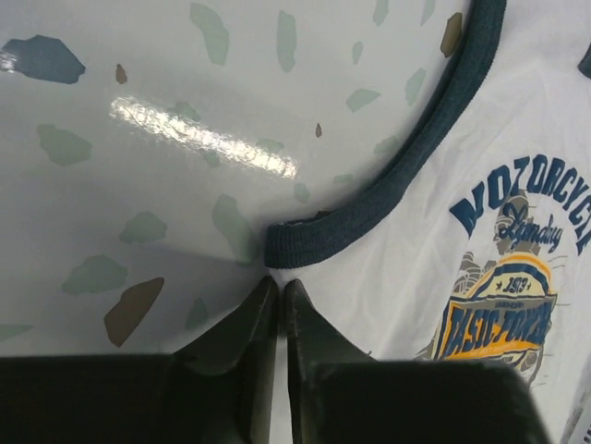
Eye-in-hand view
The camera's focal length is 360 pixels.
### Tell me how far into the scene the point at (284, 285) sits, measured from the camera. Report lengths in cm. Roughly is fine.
13cm

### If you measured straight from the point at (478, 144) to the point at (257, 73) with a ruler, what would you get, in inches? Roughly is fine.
6in

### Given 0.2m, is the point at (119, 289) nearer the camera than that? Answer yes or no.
yes

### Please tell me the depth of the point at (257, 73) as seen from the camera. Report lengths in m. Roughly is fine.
0.12m

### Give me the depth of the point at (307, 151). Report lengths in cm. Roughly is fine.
14cm

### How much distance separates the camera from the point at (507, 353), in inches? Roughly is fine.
12in

